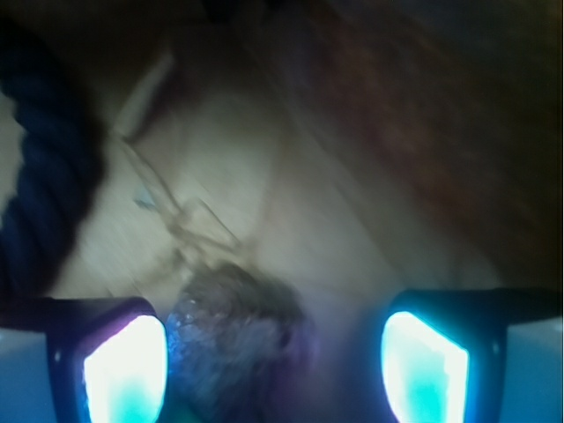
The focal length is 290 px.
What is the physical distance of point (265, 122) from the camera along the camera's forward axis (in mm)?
93

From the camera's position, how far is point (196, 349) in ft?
0.261

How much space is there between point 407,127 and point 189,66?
73mm

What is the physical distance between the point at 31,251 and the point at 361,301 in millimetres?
95

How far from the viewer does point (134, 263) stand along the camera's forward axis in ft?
0.276

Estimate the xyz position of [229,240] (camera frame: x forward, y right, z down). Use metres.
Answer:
(0.087, -0.011, 0.007)

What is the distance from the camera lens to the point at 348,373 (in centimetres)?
8.1

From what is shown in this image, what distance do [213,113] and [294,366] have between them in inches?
3.14

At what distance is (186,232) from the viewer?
0.285ft

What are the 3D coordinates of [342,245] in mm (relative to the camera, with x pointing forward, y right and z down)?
(89, 23, 9)

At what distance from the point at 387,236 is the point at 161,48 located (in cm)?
9.4

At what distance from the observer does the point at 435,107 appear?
92mm

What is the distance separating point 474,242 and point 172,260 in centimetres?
9.3

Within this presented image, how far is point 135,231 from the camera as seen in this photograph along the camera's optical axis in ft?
0.281

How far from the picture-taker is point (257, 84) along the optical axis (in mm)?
93

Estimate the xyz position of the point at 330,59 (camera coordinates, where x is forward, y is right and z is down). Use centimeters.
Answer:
(9.2, 2.0, -5.0)

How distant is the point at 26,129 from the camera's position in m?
0.079

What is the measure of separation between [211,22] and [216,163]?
0.157 ft
